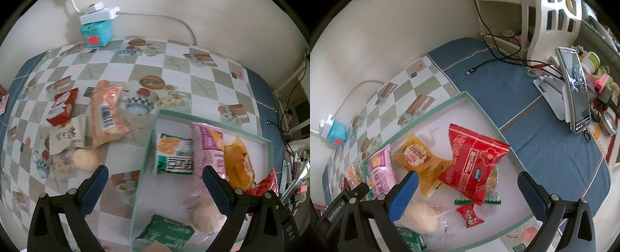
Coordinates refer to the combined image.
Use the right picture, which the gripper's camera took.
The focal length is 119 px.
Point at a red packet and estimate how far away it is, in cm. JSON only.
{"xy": [475, 163], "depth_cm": 11.9}
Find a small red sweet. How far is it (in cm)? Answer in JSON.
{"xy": [469, 213], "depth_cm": 14.4}
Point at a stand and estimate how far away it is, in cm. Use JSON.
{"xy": [550, 97], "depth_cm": 19.7}
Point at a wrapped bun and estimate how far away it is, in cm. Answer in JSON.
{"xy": [420, 215], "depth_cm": 13.0}
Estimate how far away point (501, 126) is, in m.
0.200
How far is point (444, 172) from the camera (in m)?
0.147
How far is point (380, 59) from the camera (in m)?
0.262
